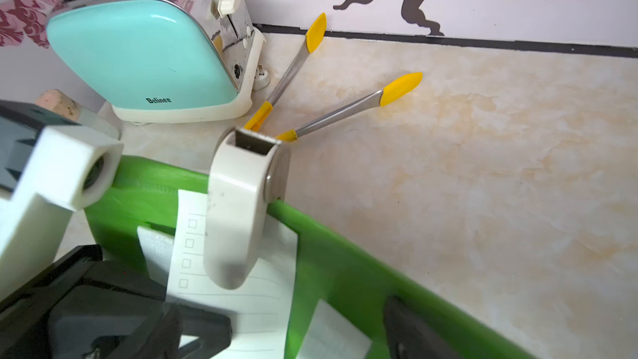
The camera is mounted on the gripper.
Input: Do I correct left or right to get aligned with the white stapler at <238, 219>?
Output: left
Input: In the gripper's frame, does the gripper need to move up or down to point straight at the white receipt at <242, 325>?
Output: down
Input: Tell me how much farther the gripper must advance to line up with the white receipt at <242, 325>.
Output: 1.1 in
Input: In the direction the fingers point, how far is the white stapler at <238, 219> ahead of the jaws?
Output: 1.1 in
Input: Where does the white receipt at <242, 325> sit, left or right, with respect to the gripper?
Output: left
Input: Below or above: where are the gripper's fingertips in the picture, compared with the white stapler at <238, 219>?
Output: below
